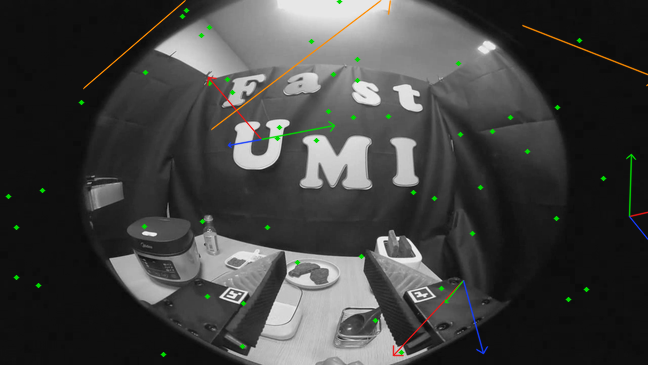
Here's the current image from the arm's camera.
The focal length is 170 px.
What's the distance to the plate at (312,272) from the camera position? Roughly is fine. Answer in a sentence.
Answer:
The photo places the plate at (312,272) at a depth of 49 cm.
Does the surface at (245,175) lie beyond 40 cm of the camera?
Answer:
Yep.
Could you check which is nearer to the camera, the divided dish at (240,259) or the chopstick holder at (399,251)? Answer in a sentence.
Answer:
Weighing the divided dish at (240,259) against the chopstick holder at (399,251) for camera distance, the nearer is the chopstick holder.
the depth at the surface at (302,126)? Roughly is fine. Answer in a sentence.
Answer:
The surface at (302,126) is at a depth of 79 cm.
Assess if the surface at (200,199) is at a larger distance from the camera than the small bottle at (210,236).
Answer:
Yep.
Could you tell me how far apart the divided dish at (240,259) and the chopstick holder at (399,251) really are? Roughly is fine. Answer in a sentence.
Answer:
The 3D distance between the divided dish at (240,259) and the chopstick holder at (399,251) comes to 57 cm.
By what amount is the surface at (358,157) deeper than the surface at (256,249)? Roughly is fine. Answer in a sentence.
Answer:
Measured from the camera, the surface at (358,157) sits behind the surface at (256,249) by 14 cm.
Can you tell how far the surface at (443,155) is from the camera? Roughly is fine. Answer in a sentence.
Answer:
The depth of the surface at (443,155) is 77 cm.
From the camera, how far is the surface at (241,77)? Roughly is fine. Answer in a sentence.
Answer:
In camera coordinates, the surface at (241,77) has a depth of 77 cm.
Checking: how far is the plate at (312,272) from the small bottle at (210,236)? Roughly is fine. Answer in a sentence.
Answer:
The plate at (312,272) and the small bottle at (210,236) are 44 cm apart.
